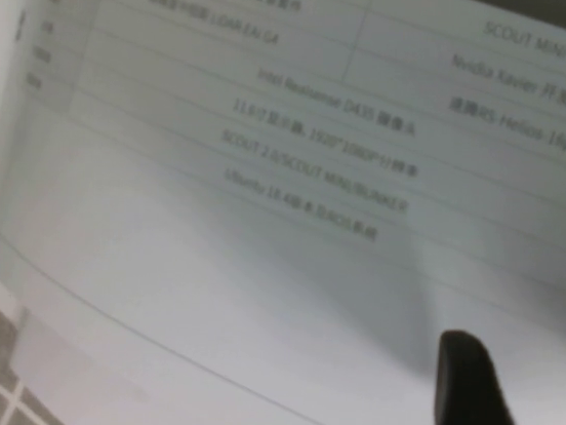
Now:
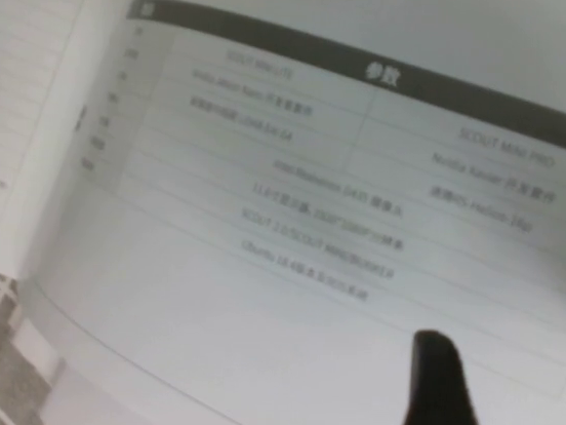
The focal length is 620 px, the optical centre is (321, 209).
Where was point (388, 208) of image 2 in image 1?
[398, 126]
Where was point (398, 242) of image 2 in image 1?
[412, 168]
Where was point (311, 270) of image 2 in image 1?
[308, 204]
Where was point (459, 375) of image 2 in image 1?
on the gripper
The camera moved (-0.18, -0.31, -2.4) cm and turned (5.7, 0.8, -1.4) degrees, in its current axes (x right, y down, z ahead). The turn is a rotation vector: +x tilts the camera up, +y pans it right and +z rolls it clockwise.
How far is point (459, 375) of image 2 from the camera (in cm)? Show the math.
Match in image 1: it moves with the camera, so can't triangulate
Depth ≈ 9.8 cm
